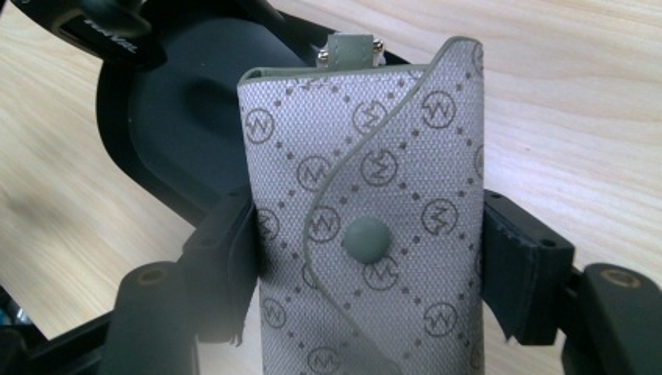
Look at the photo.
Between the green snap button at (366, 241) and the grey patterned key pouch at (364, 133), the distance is 24mm.
